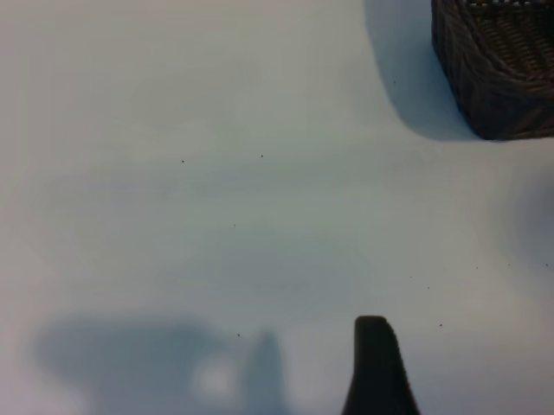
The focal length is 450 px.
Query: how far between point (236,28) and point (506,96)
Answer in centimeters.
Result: The distance is about 23.8 cm.
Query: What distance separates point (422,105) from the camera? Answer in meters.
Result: It's 0.367 m away.
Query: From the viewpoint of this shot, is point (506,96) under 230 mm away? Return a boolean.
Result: false
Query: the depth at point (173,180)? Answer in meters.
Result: 0.330 m from the camera.
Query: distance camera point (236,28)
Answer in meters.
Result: Its depth is about 0.413 m.
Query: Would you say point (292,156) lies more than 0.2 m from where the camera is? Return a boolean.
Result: true
